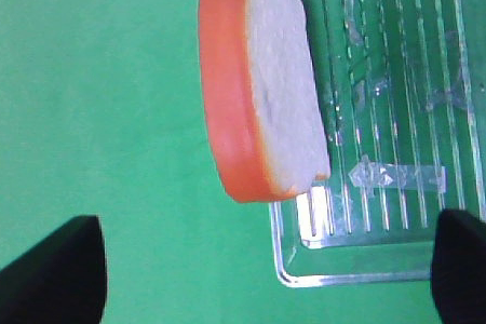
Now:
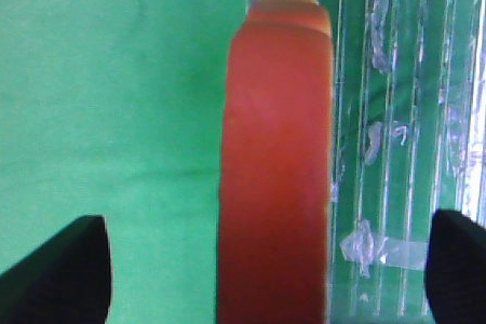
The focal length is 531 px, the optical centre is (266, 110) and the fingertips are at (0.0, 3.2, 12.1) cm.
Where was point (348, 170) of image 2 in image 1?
[346, 119]
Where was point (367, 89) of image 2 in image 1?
[350, 59]
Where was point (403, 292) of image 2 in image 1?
[404, 207]
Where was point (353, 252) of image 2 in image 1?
[360, 179]
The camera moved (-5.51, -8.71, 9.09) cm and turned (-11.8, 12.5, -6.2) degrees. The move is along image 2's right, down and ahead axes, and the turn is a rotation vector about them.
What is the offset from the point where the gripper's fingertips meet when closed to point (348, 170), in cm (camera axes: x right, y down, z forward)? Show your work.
Match in image 1: (346, 119)
Lens distortion: small
Corrected for the turn = (346, 119) rotated by (11.8, -12.5, 6.2) degrees = (234, 11)
Parallax in y = 11 − 170 = -159 px
Pixels from centre = 11 − 110 = -99 px
Depth = (focal length × move down − pixels from centre × move ahead) / parallax = (531 × (-8.71) − (-99) × 9.09) / (-159) = (-4625.01 − (-899.91)) / (-159) = -3725.1 / (-159) = 23.4 cm
Right of the camera = (x − centre x) × depth / focal length = (348 − 266) × 23.4 / 531 = 3.6 cm
Down from the camera = (y − centre y) × depth / focal length = (170 − 110) × 23.4 / 531 = 2.6 cm
From the fingertips = (right, down, depth) − fingertips = (3.6, 2.6, 23.4) − (0.0, 3.2, 12.1) = (3.6, -0.6, 11.3) cm
Between the fingers? no
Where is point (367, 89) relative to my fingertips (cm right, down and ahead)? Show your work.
Match in image 1: (350, 59)
Lens distortion: small
Corrected for the turn = (350, 59) rotated by (11.8, -12.5, 6.2) degrees = (246, -51)
Parallax in y = -51 − 89 = -140 px
Pixels from centre = -51 − 110 = -161 px
Depth = (focal length × move down − pixels from centre × move ahead) / parallax = (531 × (-8.71) − (-161) × 9.09) / (-140) = (-4625.01 − (-1463.49)) / (-140) = -3161.52 / (-140) = 22.6 cm
Right of the camera = (x − centre x) × depth / focal length = (367 − 266) × 22.6 / 531 = 4.3 cm
Down from the camera = (y − centre y) × depth / focal length = (89 − 110) × 22.6 / 531 = -0.9 cm
From the fingertips = (right, down, depth) − fingertips = (4.3, -0.9, 22.6) − (0.0, 3.2, 12.1) = (4.3, -4.1, 10.5) cm
Between the fingers? no
